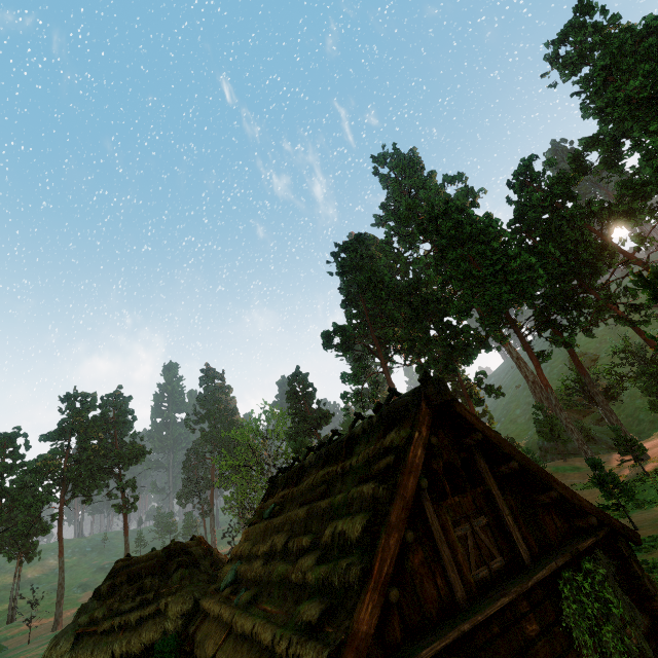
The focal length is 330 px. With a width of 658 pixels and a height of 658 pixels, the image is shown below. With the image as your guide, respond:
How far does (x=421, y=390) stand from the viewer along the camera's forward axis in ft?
25.9

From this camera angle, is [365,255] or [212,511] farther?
[212,511]

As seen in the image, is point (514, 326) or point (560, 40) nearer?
point (514, 326)

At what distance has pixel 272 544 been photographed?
9727 millimetres

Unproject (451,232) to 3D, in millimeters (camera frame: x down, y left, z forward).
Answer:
(-9514, -12160, 32562)

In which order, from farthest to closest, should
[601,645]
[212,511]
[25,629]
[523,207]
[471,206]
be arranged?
[212,511], [25,629], [471,206], [523,207], [601,645]

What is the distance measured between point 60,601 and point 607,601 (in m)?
70.0

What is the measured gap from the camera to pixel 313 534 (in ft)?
25.8

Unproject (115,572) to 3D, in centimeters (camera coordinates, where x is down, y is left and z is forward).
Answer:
(1153, 1012, 1560)

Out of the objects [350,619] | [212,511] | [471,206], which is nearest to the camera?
[350,619]

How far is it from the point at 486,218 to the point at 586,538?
31.8m

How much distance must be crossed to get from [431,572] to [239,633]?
5.25m

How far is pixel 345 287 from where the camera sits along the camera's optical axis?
4572 cm

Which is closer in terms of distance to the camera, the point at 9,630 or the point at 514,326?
the point at 514,326

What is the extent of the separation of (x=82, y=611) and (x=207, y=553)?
17.3ft

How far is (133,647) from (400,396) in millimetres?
14797

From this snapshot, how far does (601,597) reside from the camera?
266 inches

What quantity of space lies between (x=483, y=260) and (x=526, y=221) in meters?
8.49

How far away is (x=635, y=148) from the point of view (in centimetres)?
2984

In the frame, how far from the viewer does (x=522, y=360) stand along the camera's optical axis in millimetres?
43875

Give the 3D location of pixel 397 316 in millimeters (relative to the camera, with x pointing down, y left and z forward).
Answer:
(-1560, -8300, 39938)

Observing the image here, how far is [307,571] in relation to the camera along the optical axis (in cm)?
682

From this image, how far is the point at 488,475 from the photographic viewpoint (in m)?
7.71
